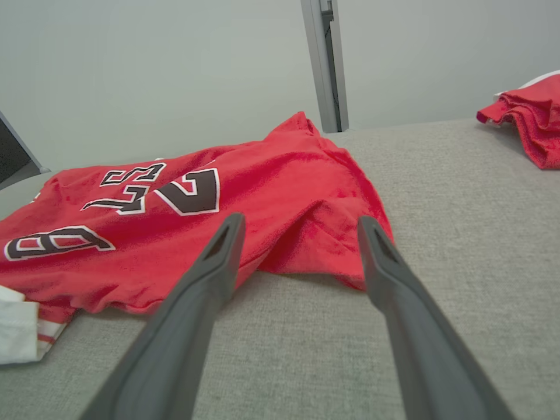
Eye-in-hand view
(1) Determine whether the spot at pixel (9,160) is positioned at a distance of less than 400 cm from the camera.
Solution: Yes.
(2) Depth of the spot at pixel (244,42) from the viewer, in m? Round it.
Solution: 0.59 m.
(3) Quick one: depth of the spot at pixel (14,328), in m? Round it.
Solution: 0.18 m.
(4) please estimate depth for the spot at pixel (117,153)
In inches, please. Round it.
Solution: 35 in.
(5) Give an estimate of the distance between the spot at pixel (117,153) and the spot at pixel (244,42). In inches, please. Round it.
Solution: 21 in.
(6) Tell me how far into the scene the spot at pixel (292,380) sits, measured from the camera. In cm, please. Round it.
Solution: 14 cm.
